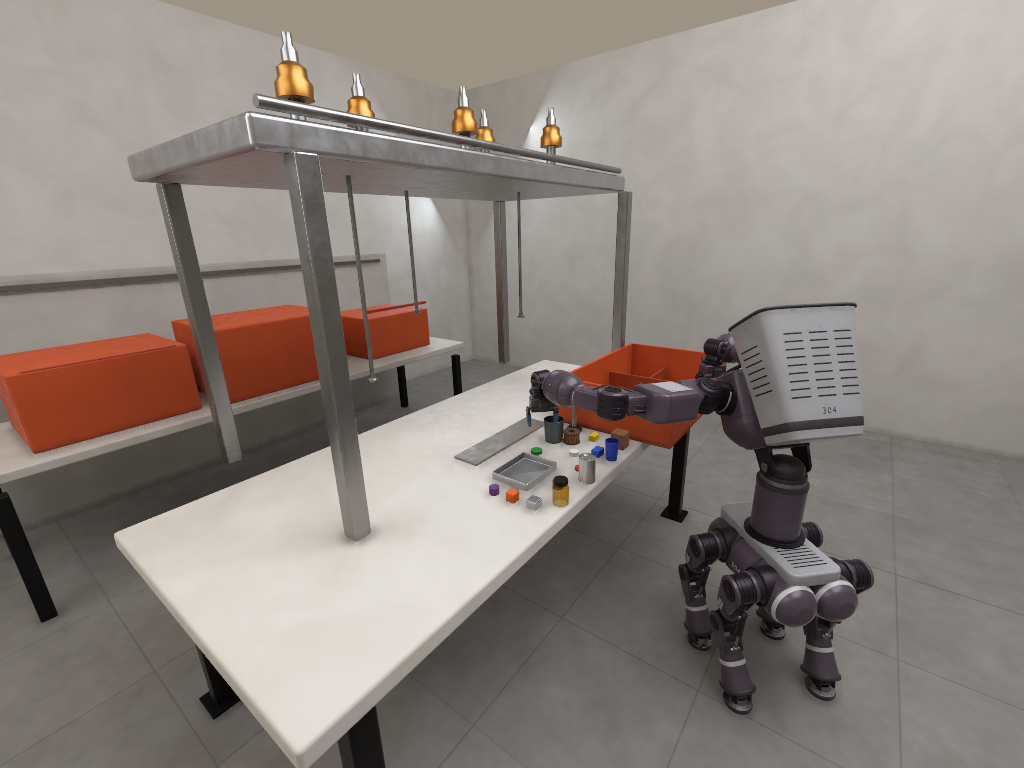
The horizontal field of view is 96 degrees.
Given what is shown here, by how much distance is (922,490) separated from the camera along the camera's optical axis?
3.02 m

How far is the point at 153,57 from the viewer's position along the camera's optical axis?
3.25 m

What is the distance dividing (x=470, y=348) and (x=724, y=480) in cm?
397.1

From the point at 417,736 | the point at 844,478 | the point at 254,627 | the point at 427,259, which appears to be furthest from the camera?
the point at 427,259

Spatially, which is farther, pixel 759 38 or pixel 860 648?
pixel 759 38

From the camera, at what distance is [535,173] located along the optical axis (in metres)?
1.84

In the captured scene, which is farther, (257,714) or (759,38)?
(759,38)

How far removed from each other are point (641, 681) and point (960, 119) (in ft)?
13.39

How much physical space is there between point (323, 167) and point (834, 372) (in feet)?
5.35

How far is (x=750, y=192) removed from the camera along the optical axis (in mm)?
3962

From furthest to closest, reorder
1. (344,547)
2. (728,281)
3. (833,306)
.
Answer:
(728,281) > (833,306) > (344,547)

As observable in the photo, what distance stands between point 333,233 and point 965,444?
5633 mm

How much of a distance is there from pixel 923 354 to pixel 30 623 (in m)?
5.71

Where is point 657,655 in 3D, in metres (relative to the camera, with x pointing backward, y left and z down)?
(-1.900, -0.595, 1.111)

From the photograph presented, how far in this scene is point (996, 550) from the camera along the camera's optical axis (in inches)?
96.48

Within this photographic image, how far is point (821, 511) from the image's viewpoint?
2824 mm

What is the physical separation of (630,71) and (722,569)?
4283mm

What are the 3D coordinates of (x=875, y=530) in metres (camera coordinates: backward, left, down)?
(-2.636, -2.063, 0.832)

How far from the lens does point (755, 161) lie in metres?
3.88

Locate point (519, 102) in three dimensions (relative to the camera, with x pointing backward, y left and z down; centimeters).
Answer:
(-504.0, -8.1, -305.5)

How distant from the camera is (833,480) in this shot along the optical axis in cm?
316.1

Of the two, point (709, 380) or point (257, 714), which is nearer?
point (257, 714)

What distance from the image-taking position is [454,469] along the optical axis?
1786 millimetres
